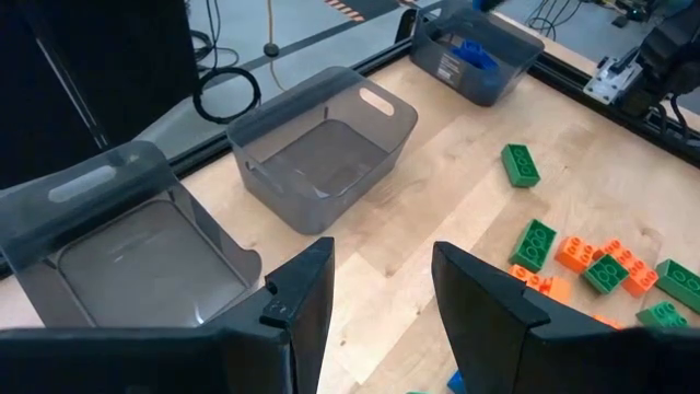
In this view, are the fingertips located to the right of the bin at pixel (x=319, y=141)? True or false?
True
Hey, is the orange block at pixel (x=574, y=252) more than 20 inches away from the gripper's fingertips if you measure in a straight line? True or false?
False
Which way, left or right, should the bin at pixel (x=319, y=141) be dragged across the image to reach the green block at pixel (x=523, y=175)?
Right
